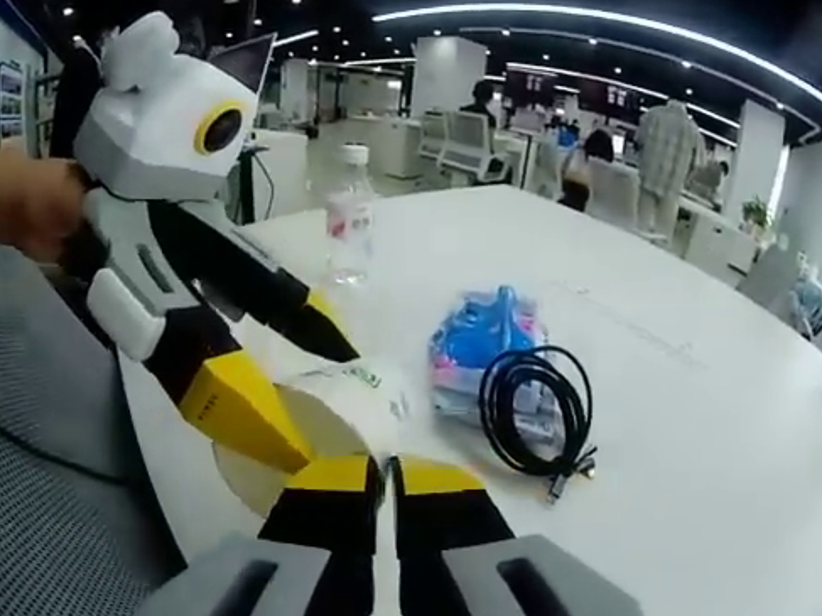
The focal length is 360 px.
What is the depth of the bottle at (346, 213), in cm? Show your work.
Physical size ≈ 5.6 cm
Edges: (326, 213), (372, 213)
Size in the image = 372 - 326 = 46 px
Depth = focal length × physical size / size in the image = 360 × 5.6 / 46 = 43.8 cm
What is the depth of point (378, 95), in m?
5.341
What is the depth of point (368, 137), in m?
4.696
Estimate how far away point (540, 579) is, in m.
0.044
